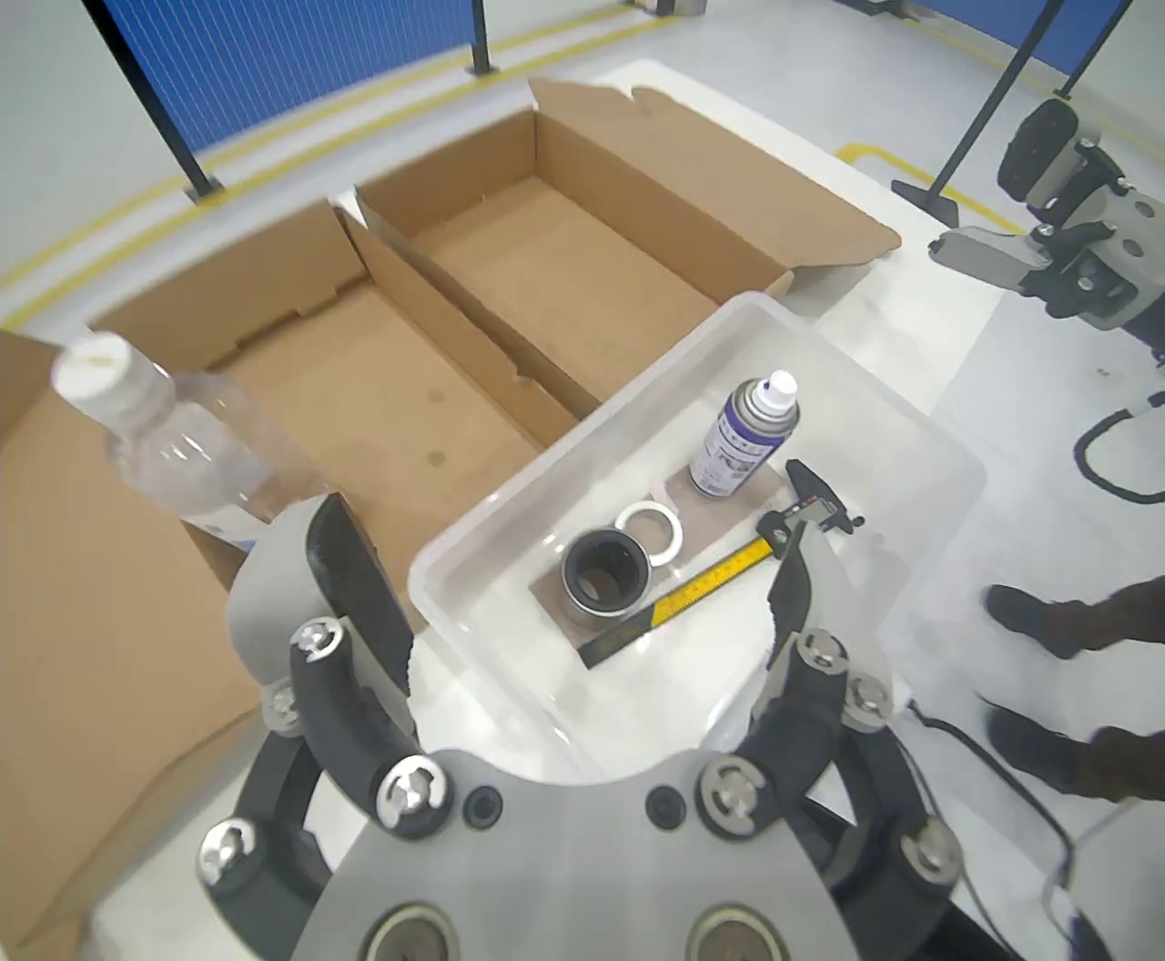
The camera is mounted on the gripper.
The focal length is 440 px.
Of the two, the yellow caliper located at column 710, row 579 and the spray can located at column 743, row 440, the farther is the yellow caliper.
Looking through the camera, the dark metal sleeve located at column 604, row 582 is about 27.1 centimetres away.
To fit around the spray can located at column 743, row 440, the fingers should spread 4.1 centimetres.
